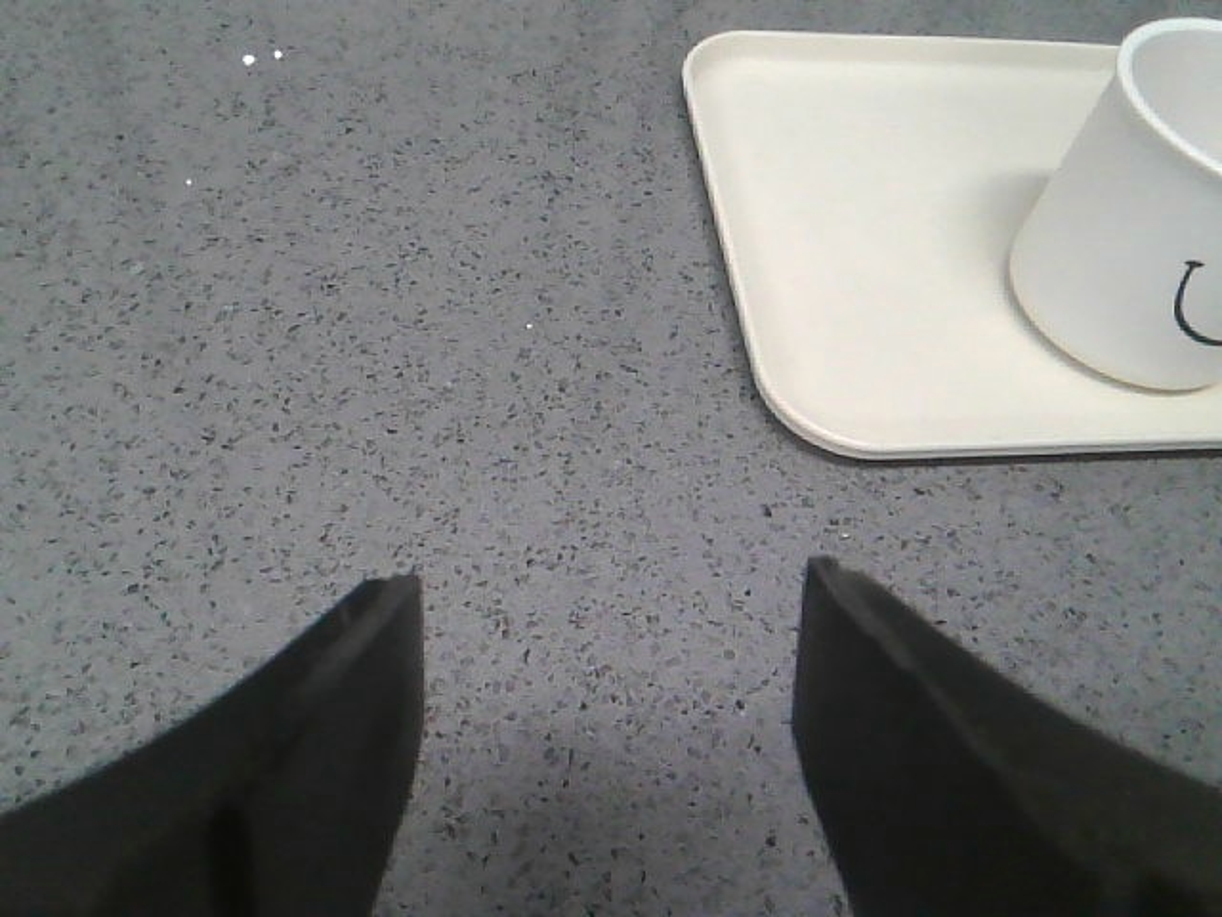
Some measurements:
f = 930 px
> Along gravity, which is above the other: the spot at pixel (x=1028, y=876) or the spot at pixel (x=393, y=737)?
the spot at pixel (x=1028, y=876)
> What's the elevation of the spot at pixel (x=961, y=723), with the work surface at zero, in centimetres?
16.1 centimetres
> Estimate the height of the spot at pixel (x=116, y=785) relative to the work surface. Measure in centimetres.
16.0 centimetres
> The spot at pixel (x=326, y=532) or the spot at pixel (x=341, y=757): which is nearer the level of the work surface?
the spot at pixel (x=326, y=532)
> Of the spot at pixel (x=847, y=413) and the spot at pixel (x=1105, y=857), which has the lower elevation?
the spot at pixel (x=847, y=413)
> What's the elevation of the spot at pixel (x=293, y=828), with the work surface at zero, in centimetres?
15.1 centimetres
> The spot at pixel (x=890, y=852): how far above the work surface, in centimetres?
14.3 centimetres
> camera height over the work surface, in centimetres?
23.7 centimetres
